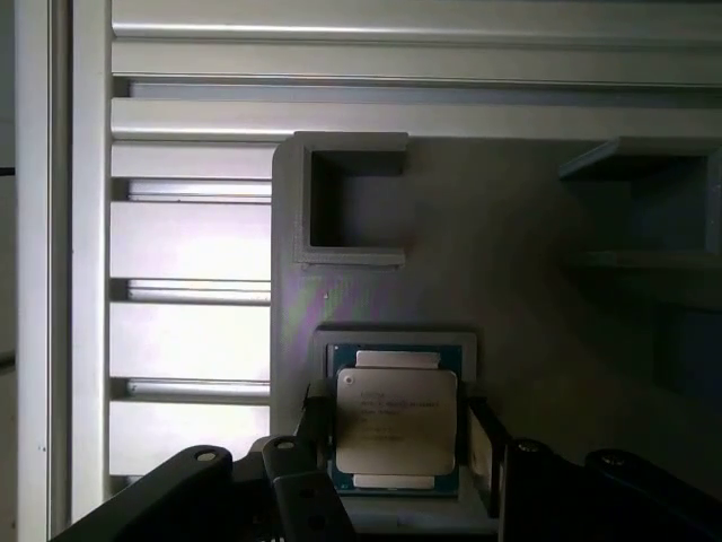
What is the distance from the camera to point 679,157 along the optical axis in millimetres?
131

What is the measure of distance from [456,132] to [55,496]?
21.5 cm

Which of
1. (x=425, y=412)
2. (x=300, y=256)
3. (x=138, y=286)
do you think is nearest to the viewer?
(x=300, y=256)

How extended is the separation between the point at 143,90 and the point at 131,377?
0.374 feet

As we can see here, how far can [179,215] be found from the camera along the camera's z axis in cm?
17.4

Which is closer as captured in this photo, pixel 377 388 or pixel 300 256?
pixel 300 256

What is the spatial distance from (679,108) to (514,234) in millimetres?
81

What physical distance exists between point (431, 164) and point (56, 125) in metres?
0.15

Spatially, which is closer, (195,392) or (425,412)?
(425,412)

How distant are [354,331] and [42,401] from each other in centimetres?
12.9

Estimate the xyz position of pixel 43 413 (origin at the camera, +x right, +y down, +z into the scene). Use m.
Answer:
(-0.127, 0.055, 0.175)

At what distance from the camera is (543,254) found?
0.17 meters

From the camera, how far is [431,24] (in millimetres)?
170

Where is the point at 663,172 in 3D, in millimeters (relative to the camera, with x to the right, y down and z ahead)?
(101, -35, 147)

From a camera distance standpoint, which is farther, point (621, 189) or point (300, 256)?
point (621, 189)

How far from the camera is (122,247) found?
17.5 cm

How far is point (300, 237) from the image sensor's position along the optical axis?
0.13 m

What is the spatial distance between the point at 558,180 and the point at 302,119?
0.10 meters

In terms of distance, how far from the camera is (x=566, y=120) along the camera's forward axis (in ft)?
0.56

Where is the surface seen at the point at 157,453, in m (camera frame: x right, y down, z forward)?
(-0.083, 0.071, 0.178)

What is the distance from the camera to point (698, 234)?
13.2cm

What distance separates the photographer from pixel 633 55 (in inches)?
6.69

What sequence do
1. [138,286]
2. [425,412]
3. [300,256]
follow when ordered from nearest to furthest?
[300,256]
[425,412]
[138,286]
